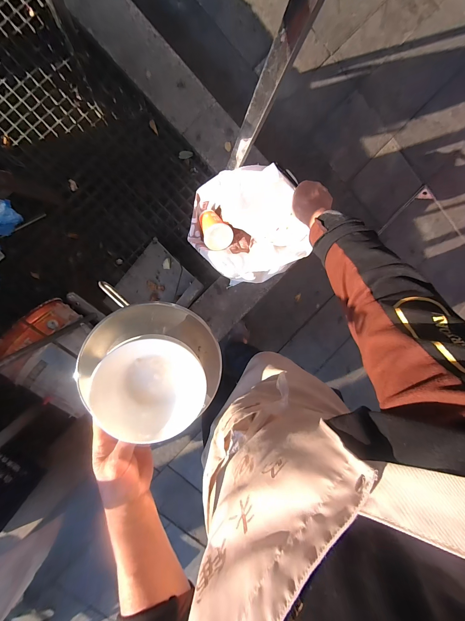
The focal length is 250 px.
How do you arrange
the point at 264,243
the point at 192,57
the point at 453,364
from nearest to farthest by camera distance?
the point at 453,364 → the point at 264,243 → the point at 192,57

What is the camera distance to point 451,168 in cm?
136.2

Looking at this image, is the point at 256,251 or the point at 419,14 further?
the point at 419,14

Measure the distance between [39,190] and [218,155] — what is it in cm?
69.5

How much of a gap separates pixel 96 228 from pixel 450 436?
117.2 cm

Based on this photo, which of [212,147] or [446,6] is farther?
[446,6]

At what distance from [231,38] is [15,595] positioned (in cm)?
208.8

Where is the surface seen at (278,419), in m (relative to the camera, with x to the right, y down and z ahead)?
(0.093, 0.223, 0.517)

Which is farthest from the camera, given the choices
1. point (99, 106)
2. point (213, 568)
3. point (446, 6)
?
point (446, 6)

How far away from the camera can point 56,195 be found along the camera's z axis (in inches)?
37.86

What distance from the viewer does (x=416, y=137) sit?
1.274 metres

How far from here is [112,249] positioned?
3.412ft

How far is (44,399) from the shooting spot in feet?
2.729

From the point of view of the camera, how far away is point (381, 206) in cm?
137.0

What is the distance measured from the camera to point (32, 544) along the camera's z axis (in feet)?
2.682

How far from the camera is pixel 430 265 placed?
145.4 cm

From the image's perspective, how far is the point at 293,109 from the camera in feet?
4.167

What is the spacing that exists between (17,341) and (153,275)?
496 millimetres

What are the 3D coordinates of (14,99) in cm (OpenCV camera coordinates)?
(-81.8, -79.0, 94.6)

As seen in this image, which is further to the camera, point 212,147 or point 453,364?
point 212,147

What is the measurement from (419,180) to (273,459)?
5.435ft

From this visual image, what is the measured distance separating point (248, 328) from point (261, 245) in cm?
64.3

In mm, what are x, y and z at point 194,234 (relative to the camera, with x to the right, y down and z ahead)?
(-114, -224, 747)
